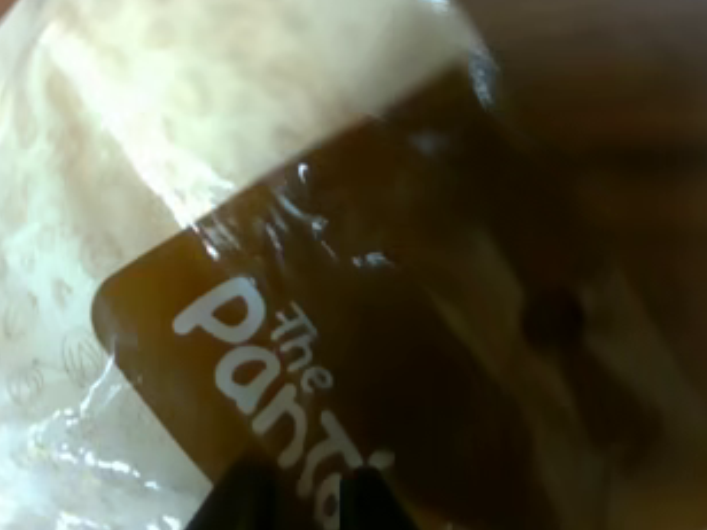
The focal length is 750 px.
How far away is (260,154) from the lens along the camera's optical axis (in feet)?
0.330

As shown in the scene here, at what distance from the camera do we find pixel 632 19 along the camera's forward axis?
0.088 m

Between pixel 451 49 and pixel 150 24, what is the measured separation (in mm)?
42

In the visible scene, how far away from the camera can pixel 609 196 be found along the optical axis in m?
0.094

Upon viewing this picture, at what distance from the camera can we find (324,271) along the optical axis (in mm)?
102

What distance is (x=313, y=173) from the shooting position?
0.100 metres

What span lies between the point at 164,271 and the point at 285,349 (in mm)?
21

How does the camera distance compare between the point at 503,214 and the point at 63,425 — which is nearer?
the point at 503,214

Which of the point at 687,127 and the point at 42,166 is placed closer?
the point at 687,127

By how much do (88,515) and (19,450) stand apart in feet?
0.051

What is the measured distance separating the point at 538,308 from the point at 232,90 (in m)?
0.050

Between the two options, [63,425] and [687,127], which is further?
[63,425]

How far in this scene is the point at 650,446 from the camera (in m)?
0.099

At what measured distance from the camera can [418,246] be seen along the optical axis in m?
0.099

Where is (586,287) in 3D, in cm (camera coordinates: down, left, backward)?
(0.3, -3.0, -9.7)

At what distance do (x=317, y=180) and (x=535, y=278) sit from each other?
0.031m

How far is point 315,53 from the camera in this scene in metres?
0.097

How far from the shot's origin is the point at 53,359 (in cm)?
11.6

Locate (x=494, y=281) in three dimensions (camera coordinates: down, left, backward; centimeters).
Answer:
(0.2, -1.8, -9.9)

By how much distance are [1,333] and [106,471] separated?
2.8 cm

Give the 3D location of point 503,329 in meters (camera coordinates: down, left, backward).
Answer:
(0.008, -0.020, -0.100)
